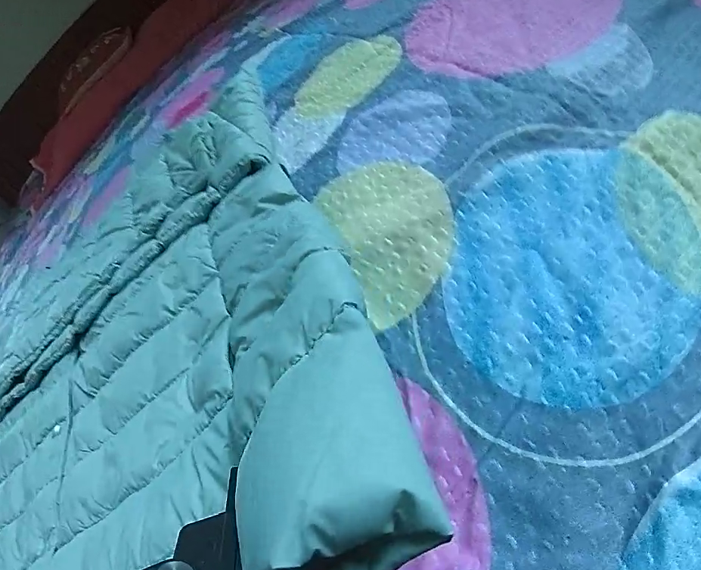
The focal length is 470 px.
(1) I'd like to know which is nearer the camera: the spot at pixel <430, 311> or the bed cover at <590, 311>.
Solution: the bed cover at <590, 311>
